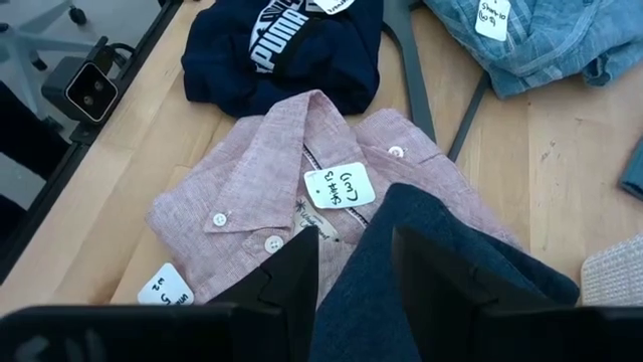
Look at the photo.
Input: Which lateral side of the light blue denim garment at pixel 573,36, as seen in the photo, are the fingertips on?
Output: left
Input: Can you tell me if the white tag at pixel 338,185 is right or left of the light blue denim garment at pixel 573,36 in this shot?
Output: left
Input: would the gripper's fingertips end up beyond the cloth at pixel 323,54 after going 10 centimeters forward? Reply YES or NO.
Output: NO
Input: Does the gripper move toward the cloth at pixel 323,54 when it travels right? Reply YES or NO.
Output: NO
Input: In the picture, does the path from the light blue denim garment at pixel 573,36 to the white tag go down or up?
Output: down
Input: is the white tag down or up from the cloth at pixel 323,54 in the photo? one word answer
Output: down
